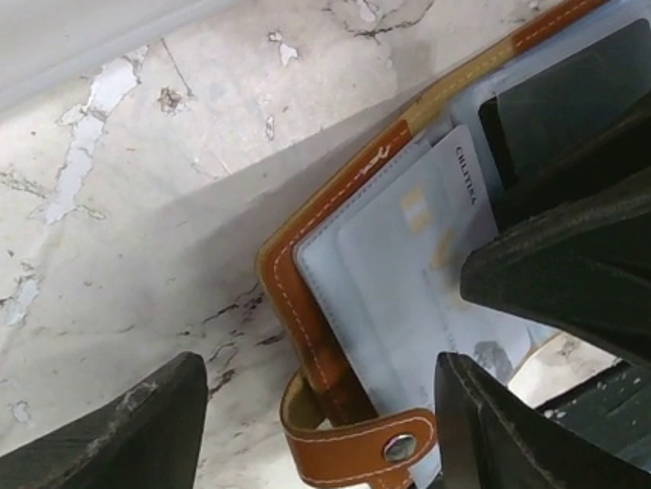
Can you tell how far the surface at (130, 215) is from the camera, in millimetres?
162 mm

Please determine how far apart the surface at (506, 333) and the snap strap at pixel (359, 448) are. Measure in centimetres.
6.8 cm

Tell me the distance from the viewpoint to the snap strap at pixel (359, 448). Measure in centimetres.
16.2 cm

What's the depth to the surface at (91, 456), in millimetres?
87 mm

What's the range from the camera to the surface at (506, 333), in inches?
8.1 in

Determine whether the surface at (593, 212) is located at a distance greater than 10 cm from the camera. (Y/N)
Y

